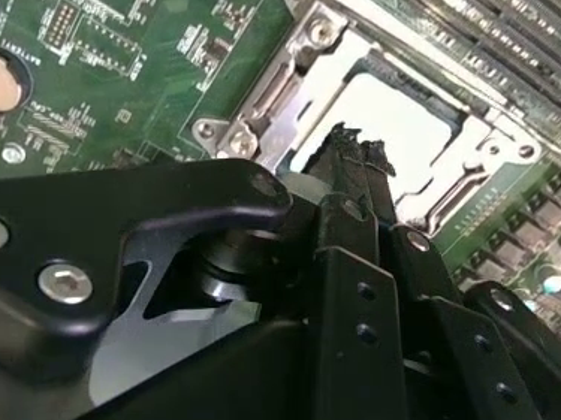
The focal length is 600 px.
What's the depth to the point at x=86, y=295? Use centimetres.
~7.1cm.
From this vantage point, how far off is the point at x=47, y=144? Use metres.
~0.209m.
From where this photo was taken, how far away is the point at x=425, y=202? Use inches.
~8.1in.
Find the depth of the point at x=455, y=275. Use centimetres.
~22.7cm.
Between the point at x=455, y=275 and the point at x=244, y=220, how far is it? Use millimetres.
~147mm.
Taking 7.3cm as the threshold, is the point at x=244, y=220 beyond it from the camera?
Yes.
